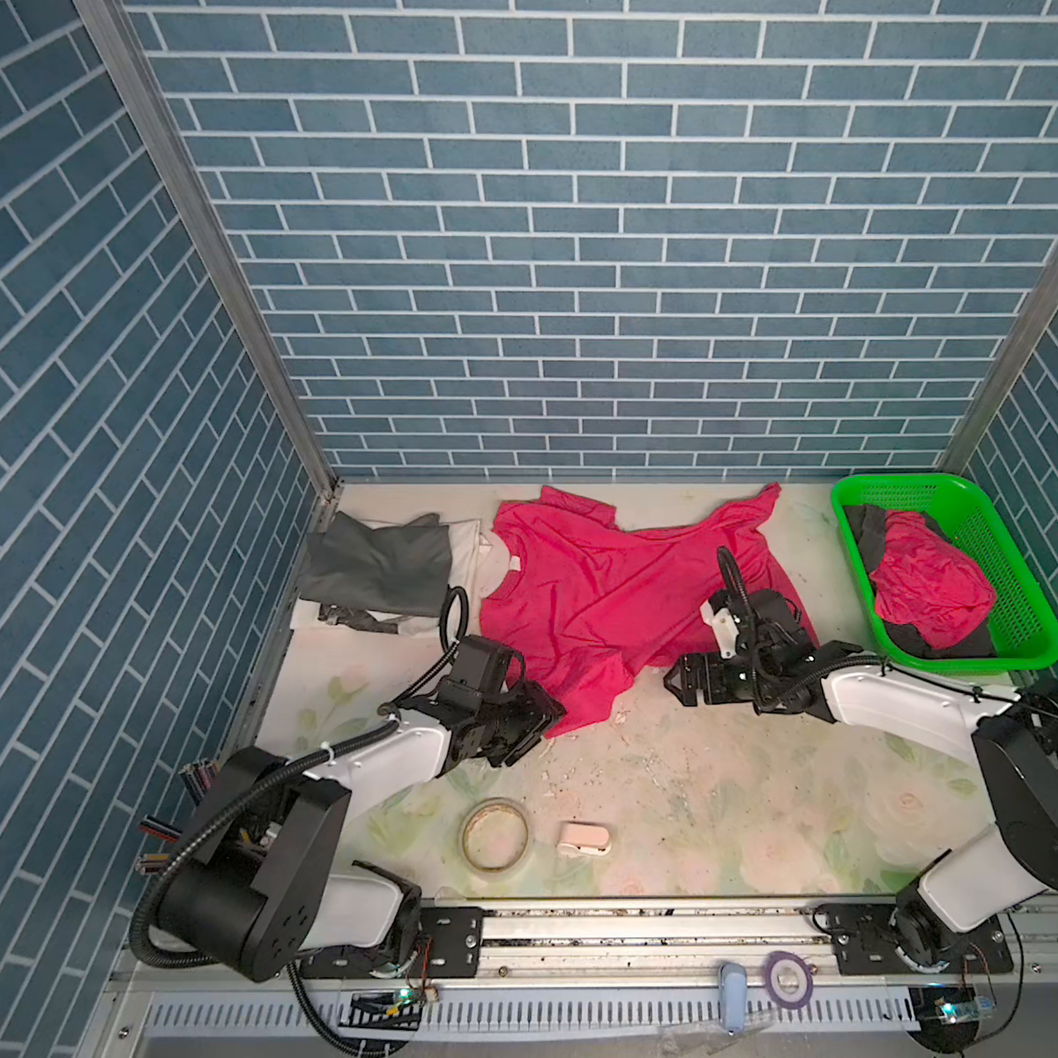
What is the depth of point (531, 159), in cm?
83.3
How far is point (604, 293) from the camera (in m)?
0.970
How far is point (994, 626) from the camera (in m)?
1.021
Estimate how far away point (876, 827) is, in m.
0.843
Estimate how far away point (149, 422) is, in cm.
79.6
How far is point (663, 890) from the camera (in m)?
0.795
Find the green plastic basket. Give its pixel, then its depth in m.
(925, 554), 1.019 m
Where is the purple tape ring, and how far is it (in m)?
(771, 964), 0.735 m
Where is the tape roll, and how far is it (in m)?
(495, 832), 0.835 m
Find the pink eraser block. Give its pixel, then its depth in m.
(577, 838), 0.806 m
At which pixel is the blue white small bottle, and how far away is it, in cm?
(733, 989), 69.4 cm
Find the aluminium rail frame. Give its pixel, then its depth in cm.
(543, 980), 73.8 cm
